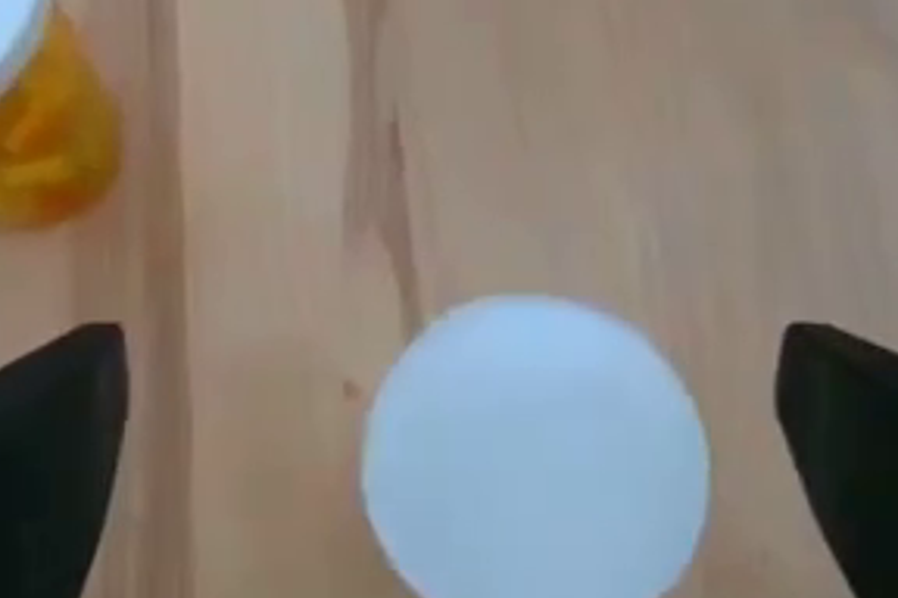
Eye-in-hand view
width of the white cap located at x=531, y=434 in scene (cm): 4
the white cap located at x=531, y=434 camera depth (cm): 13
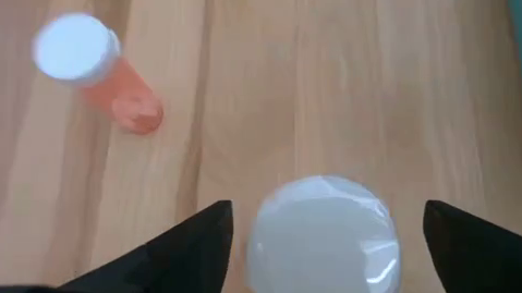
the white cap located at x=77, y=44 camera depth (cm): 12
